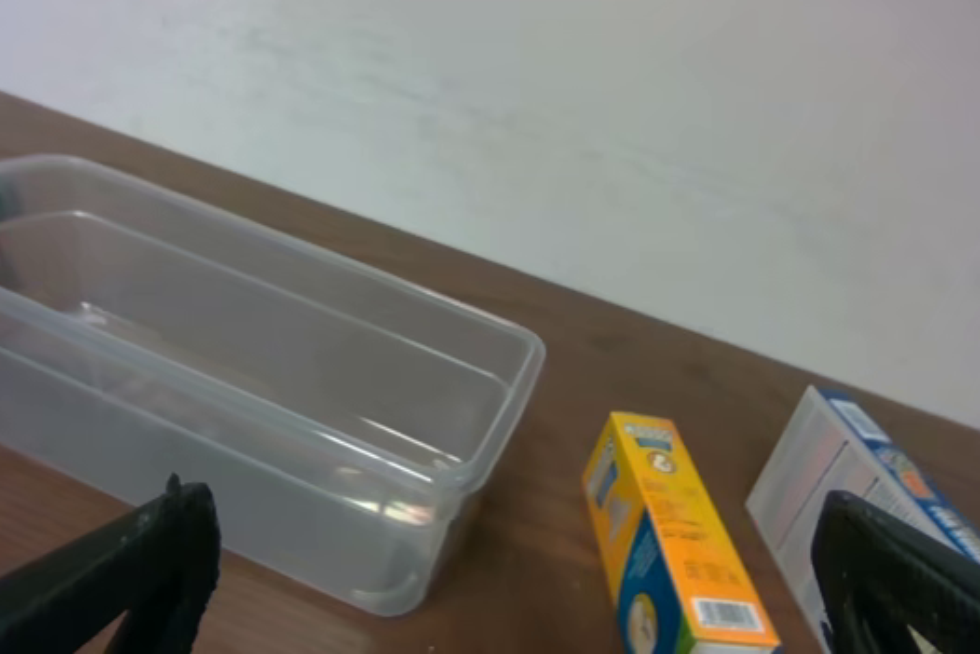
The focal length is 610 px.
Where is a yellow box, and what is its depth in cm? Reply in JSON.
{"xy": [682, 591], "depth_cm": 25.0}
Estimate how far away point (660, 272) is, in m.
0.594
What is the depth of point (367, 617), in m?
0.264
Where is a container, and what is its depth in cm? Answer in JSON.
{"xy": [181, 345], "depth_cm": 38.3}
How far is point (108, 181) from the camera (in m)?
0.345
